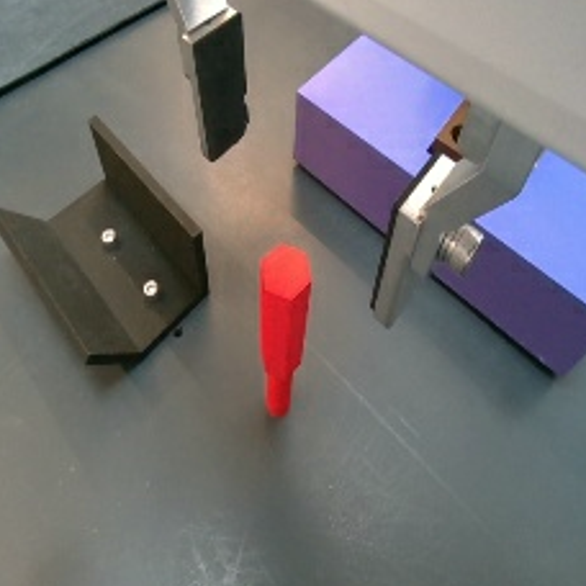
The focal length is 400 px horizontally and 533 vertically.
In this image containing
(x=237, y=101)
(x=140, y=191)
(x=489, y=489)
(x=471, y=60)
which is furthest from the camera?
(x=140, y=191)

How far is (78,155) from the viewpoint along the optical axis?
0.333m

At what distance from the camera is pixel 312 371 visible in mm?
259

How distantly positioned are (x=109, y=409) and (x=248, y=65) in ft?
0.946

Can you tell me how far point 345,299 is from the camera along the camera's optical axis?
11.23 inches

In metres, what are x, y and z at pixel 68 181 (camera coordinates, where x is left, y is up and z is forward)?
(0.184, 0.069, 0.320)

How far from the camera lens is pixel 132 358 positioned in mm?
247

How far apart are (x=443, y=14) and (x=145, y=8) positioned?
46.2 cm

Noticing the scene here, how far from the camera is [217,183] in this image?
32.8 cm

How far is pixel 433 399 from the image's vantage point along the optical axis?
25.6 centimetres

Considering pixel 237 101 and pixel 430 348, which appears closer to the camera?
pixel 237 101

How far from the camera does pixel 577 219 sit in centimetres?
25.7

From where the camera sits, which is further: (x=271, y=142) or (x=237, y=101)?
(x=271, y=142)

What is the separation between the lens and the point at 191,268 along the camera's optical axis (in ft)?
0.868

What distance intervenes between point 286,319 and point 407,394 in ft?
0.397

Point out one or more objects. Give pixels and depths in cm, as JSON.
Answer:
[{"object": "purple slab", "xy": [373, 114], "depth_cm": 29.4}, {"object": "fixture", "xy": [101, 248], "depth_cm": 28.4}]

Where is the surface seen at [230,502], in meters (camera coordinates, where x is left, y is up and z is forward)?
(0.035, -0.087, 0.221)

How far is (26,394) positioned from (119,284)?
7.5 cm
